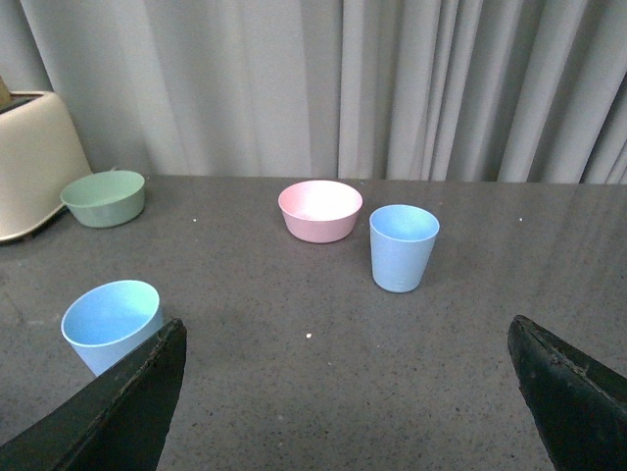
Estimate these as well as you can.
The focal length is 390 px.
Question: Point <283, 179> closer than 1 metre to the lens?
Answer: yes

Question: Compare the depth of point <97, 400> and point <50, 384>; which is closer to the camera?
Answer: point <97, 400>

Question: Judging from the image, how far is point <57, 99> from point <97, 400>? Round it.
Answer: 0.76 metres

